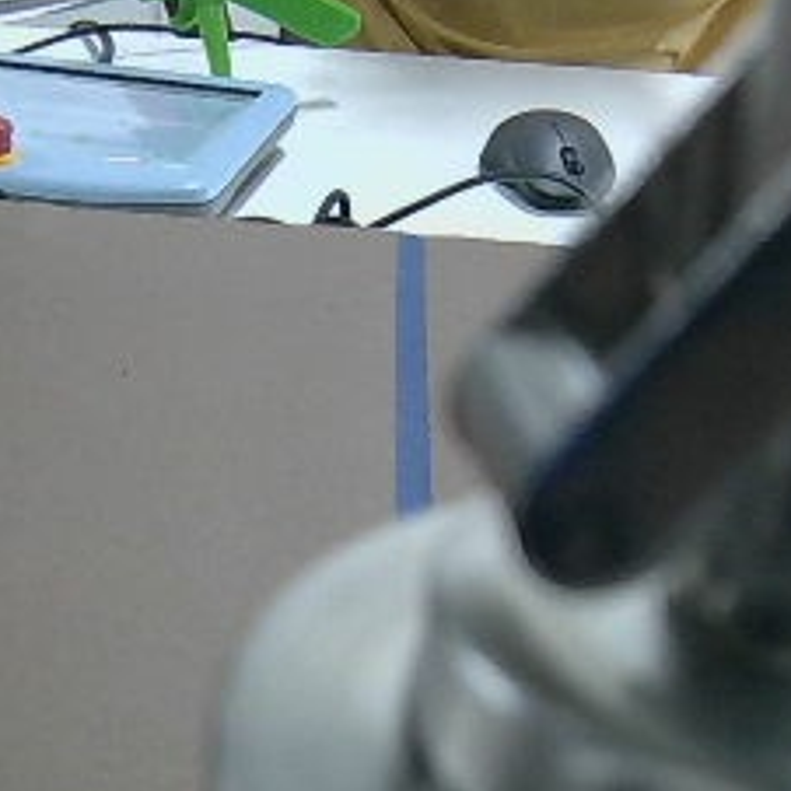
On a slide of this picture viewed from its printed side, which way from the tablet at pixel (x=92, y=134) is the mouse, left or right? Right.
Wedging a spacer between the mouse and the tablet, should it be placed just right or left of the mouse in the image? Left.
